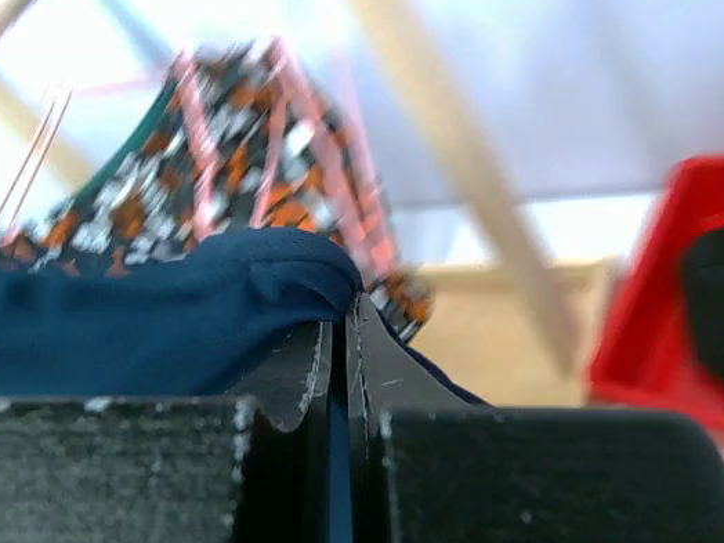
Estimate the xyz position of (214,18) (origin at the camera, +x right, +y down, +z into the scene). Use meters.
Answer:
(-0.204, -0.352, 0.725)

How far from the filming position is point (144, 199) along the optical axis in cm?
53.2

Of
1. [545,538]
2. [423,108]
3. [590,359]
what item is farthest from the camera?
[590,359]

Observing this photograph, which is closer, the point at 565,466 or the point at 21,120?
the point at 565,466

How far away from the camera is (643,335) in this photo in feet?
1.695

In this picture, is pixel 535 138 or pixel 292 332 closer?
pixel 292 332

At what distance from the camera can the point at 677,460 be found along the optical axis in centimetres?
3.2

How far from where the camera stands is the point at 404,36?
32.1cm

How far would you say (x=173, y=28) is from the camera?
2.539ft

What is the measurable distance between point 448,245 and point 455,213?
0.210 ft

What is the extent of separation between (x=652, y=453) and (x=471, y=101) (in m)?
0.670

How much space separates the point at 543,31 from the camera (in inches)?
21.55

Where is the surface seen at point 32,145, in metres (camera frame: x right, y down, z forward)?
(-0.397, -0.152, 0.621)

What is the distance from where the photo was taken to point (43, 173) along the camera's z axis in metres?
0.645

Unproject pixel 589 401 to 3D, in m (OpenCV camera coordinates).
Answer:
(0.210, 0.120, 0.497)

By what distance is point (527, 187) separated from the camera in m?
0.718

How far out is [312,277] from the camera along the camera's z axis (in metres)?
0.137

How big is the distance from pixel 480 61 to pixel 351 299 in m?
0.547

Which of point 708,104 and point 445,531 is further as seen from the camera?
point 708,104

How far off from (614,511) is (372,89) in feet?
2.381

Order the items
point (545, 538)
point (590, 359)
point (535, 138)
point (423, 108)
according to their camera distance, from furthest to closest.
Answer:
point (535, 138), point (590, 359), point (423, 108), point (545, 538)

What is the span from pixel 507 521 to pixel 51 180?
75.3cm

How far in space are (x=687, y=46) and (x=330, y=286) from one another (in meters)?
0.523
